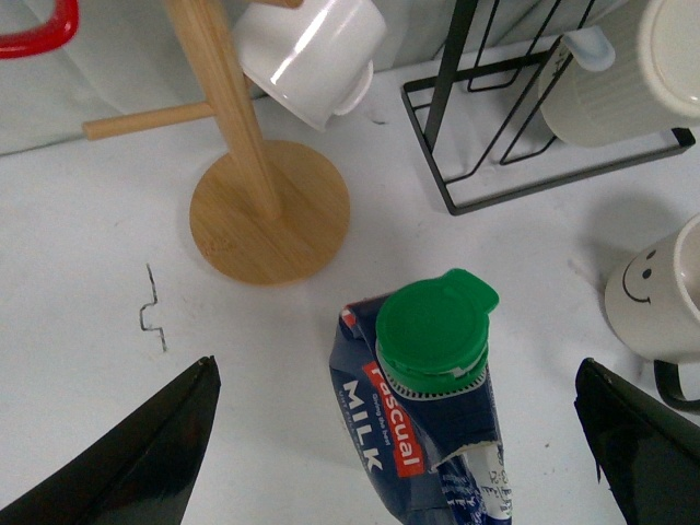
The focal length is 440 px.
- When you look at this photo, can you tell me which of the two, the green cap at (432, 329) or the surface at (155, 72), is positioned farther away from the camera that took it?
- The surface at (155, 72).
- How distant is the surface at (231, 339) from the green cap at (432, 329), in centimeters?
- 23.6 centimetres.
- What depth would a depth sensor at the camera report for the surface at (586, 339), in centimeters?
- 32.8 centimetres.
